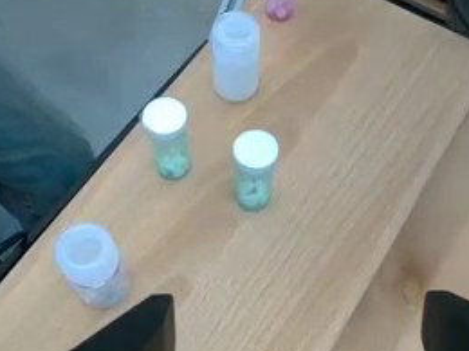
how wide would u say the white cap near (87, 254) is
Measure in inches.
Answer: About 1.2 in.
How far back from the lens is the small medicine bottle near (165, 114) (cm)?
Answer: I'd estimate 34.7 cm.
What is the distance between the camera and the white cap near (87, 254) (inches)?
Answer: The depth is 12.2 in.
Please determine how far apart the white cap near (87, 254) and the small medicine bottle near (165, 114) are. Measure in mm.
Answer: Roughly 97 mm in a straight line.
